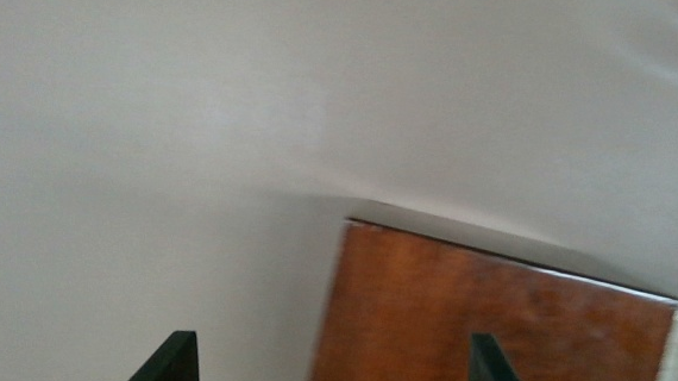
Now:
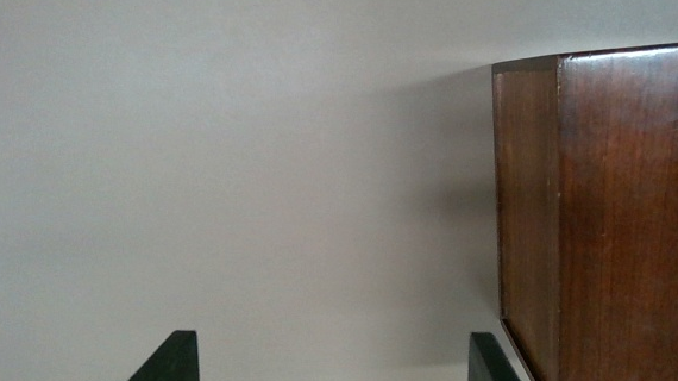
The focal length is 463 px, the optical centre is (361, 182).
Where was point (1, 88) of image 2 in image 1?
out of view
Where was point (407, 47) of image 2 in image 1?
[293, 156]
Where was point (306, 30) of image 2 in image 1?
[208, 111]
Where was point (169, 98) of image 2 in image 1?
[67, 129]
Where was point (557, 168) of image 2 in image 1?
[320, 328]
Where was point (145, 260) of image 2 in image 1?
out of view
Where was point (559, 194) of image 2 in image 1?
[313, 355]
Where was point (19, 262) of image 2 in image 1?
out of view
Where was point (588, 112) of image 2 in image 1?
[360, 283]
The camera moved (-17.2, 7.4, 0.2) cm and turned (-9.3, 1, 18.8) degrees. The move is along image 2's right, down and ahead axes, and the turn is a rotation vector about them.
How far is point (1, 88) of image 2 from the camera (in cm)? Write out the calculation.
In image 1: out of view, so can't triangulate
Depth by eye ≈ 58.8 cm
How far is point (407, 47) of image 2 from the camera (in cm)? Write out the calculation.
In image 1: (293, 156)
Lens distortion: small
Without the rotation = (293, 156) rotated by (9.3, -1, -18.8) degrees = (266, 106)
Shift in x = 266 − 407 = -141 px
Pixels from centre = 266 − 361 = -95 px
Depth = (focal length × move right − pixels from centre × move ahead) ÷ shift = (463 × (-17.2) − (-95) × 0.2) ÷ (-141) = (-7963.6 − (-19)) ÷ (-141) = -7944.6 ÷ (-141) = 56.3 cm
